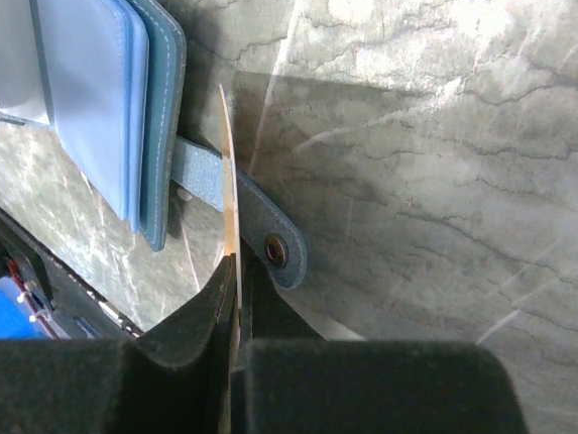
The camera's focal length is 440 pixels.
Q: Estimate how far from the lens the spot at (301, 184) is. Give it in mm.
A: about 120 mm
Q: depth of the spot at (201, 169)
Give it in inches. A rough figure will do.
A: about 6 in
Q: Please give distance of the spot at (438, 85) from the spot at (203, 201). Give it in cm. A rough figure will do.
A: about 10 cm
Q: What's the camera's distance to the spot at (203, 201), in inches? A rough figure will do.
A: about 6 in
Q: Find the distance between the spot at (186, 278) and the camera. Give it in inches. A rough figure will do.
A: about 8 in
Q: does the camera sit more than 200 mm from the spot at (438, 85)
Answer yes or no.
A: no
